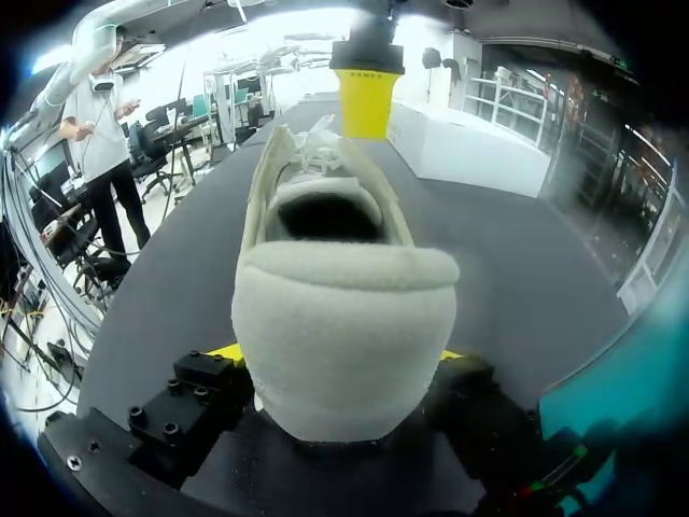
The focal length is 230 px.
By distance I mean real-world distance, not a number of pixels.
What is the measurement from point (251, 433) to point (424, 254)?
13.2 centimetres

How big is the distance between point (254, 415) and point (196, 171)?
6.969 feet

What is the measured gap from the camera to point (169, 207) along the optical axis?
6.084 ft

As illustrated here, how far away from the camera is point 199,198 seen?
0.970 ft

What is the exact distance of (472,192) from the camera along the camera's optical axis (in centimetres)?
30.4

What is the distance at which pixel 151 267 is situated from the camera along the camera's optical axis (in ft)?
0.630

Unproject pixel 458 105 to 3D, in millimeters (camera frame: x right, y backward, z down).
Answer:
(2449, -3330, -3139)

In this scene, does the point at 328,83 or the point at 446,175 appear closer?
the point at 446,175

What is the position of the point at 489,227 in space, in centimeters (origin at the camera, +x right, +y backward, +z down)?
(18.9, -23.6, -4.0)

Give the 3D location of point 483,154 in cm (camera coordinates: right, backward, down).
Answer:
(23.6, -28.2, -17.0)

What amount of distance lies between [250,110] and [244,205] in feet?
12.486

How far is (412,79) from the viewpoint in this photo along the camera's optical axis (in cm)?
310.6

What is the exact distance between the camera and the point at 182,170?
2.309 m

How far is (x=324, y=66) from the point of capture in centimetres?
269.6

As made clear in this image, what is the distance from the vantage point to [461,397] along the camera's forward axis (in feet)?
0.193

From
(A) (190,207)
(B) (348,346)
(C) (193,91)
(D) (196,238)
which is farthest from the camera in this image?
(C) (193,91)

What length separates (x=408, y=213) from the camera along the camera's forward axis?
0.824ft

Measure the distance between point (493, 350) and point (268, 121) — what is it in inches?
137.92

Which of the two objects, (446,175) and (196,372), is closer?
(196,372)

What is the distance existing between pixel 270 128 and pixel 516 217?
0.724m

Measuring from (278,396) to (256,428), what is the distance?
70mm

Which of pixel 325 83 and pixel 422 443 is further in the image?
pixel 325 83

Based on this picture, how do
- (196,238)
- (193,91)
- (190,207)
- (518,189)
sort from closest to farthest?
1. (196,238)
2. (190,207)
3. (518,189)
4. (193,91)
